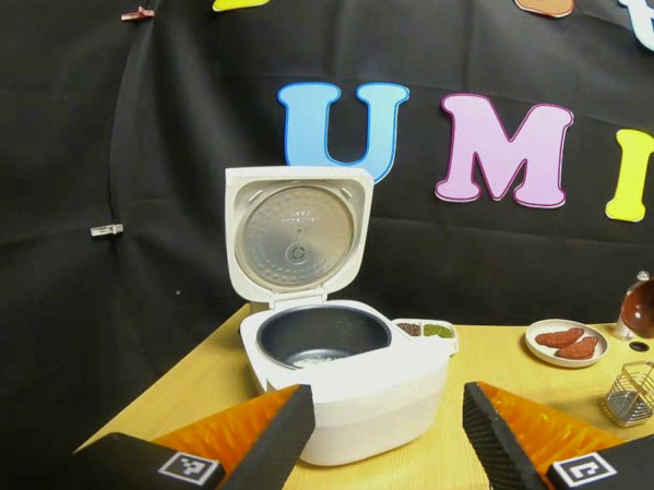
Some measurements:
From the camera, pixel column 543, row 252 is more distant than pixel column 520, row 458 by 66.9 centimetres.
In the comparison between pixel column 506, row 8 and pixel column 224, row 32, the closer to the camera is pixel column 506, row 8.
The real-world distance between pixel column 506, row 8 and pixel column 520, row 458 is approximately 103.9 centimetres.
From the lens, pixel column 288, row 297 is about 59.9 centimetres away.
